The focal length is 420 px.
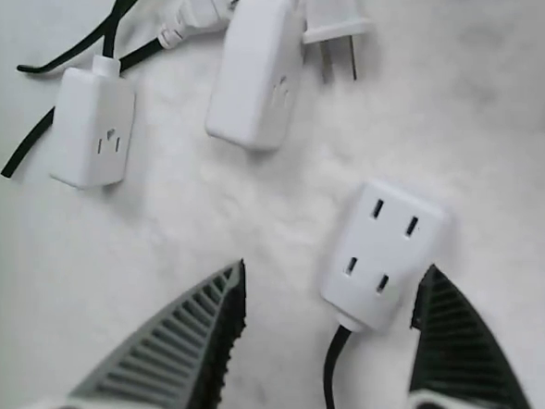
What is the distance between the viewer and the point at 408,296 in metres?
0.146

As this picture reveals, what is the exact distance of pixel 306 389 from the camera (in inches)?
6.62

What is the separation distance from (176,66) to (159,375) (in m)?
0.113

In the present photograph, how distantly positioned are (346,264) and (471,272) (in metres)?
0.040

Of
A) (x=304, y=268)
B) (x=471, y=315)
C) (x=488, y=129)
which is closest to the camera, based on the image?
(x=471, y=315)

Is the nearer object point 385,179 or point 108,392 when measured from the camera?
point 108,392

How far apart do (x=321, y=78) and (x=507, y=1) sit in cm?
5.7

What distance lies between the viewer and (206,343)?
98 mm

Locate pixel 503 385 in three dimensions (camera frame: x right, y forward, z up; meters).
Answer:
(0.045, 0.085, -0.035)

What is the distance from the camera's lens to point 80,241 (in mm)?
194

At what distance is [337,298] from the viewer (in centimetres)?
15.5

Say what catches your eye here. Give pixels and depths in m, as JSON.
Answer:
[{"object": "white outlet socket", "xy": [381, 252], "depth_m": 0.146}, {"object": "loose two-prong plug", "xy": [335, 20], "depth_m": 0.136}]

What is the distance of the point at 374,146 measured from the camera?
0.460ft

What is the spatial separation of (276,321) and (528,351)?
3.36 inches

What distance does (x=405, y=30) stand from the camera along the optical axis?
13.0 centimetres

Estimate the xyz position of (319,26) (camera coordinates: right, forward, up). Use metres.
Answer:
(0.015, 0.138, 0.059)

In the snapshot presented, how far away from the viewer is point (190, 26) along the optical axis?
0.152 metres

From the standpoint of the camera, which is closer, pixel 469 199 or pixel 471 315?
pixel 471 315
